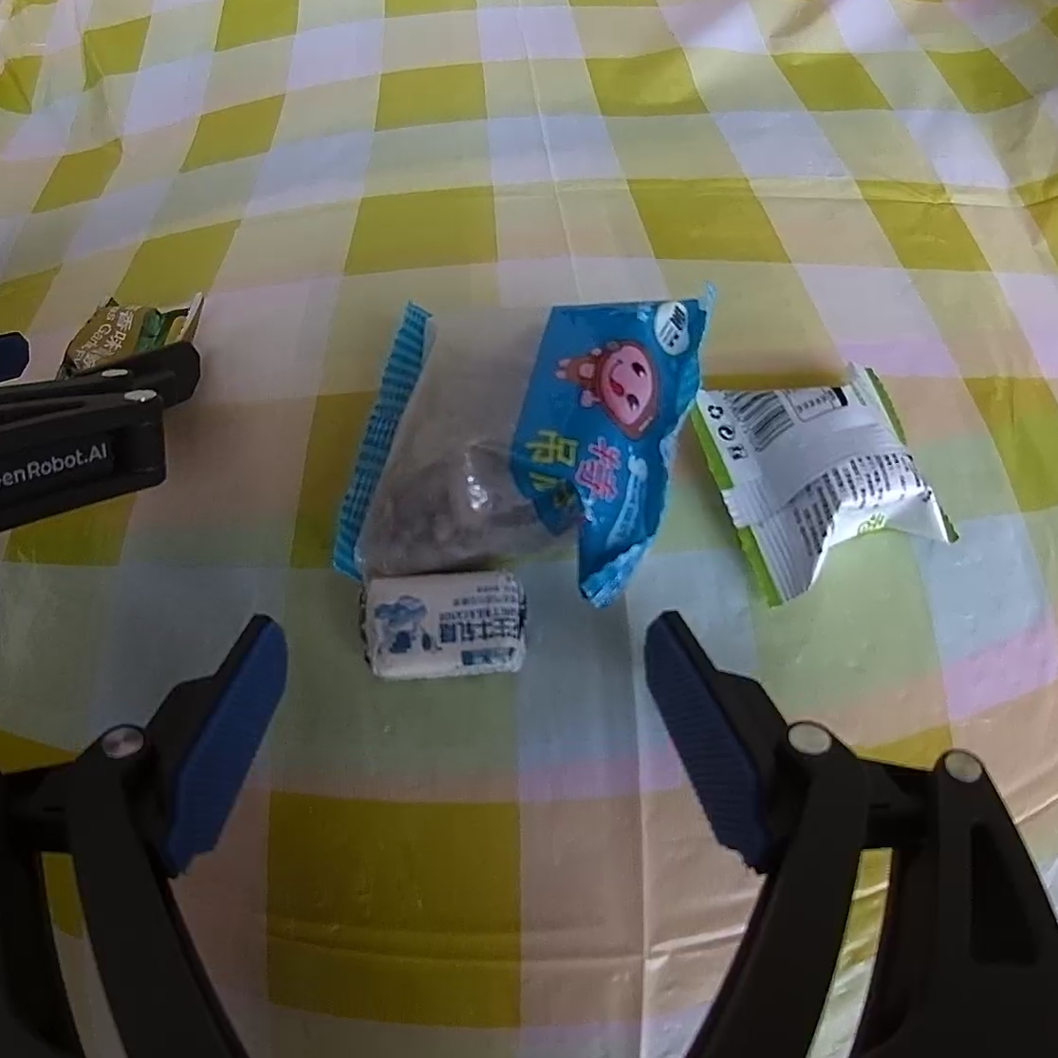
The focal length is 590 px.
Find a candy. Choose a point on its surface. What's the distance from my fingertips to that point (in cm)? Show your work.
Where the fingertips would meet: pixel (472, 635), depth: about 12.9 cm
Candy: pixel (447, 623), depth: about 11.8 cm
Ahead = object depth - fingertip depth = 11.8 - 12.9 = -1.1 cm
Right of the fingertips: about -0.5 cm
Down from the fingertips: about -0.6 cm
Straight-line distance = sqrt(ahead^2 + right^2 + down^2) = sqrt((-1.1)^2 + (-0.5)^2 + (-0.6)^2) = 1.3 cm
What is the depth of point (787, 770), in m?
0.065
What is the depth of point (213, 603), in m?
0.140
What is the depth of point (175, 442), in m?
0.170
